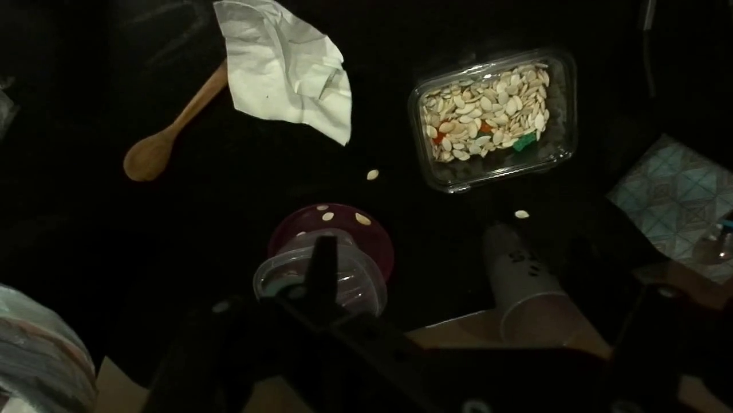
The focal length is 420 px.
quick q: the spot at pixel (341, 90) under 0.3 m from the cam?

no

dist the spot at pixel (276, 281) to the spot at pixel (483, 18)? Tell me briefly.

Just about 0.41 m.

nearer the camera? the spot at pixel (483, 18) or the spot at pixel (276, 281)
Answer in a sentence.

It looks like the spot at pixel (483, 18) is nearer.

